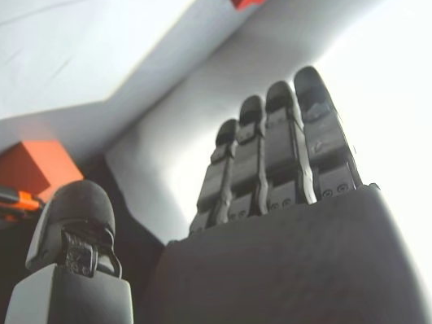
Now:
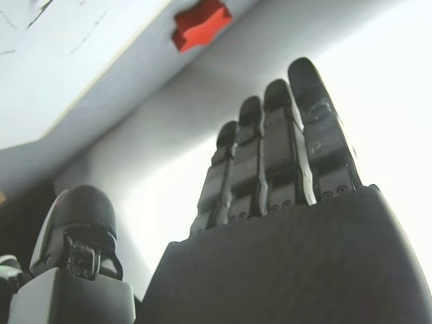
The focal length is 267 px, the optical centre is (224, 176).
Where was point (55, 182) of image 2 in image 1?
[107, 155]
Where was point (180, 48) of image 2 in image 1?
[237, 6]
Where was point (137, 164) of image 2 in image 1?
[185, 133]
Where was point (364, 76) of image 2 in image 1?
[423, 29]
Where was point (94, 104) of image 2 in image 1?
[154, 67]
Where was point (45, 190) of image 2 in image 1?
[99, 161]
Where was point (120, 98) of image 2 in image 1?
[175, 62]
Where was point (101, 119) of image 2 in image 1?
[155, 86]
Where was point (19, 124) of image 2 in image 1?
[95, 81]
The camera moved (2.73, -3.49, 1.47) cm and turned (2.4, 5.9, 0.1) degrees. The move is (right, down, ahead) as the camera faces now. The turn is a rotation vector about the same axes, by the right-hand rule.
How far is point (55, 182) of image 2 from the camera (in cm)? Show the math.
Match in image 1: (107, 155)
Lens distortion: small
With the camera's turn undone = (107, 155) rotated by (-2.4, -5.9, -0.1) degrees = (73, 166)
Shift in x = 73 - 55 = 18 px
Pixels from centre = 73 - 224 = -151 px
Depth = (focal length * move right - pixels from centre * move ahead) / shift = (267 * 2.73 - (-151) * 1.47) / 18 = (728.91 - (-221.97)) / 18 = 950.88 / 18 = 52.8 cm
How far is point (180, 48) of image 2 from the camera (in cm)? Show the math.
Match in image 1: (237, 6)
Lens distortion: small
With the camera's turn undone = (237, 6) rotated by (-2.4, -5.9, -0.1) degrees = (209, 21)
Shift in x = 209 - 180 = 29 px
Pixels from centre = 209 - 224 = -15 px
Depth = (focal length * move right - pixels from centre * move ahead) / shift = (267 * 2.73 - (-15) * 1.47) / 29 = (728.91 - (-22.05)) / 29 = 750.96 / 29 = 25.9 cm
